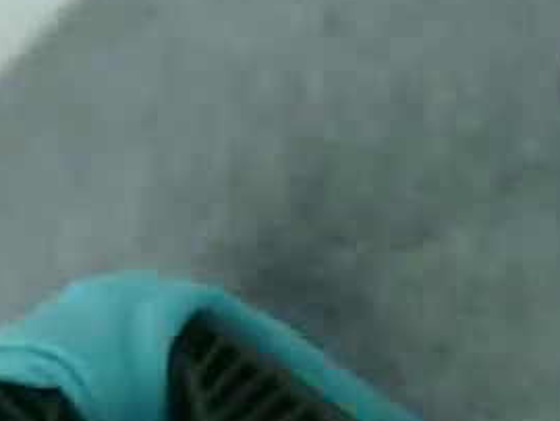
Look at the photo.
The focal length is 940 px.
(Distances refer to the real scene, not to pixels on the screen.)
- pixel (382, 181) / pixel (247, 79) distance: 7.2 cm.
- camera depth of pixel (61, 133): 39.8 cm.
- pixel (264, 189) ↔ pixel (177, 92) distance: 5.9 cm.
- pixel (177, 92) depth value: 40.0 cm.
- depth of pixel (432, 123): 38.7 cm.
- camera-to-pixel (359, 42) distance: 40.1 cm.
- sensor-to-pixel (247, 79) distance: 39.9 cm.
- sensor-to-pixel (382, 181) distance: 38.0 cm.
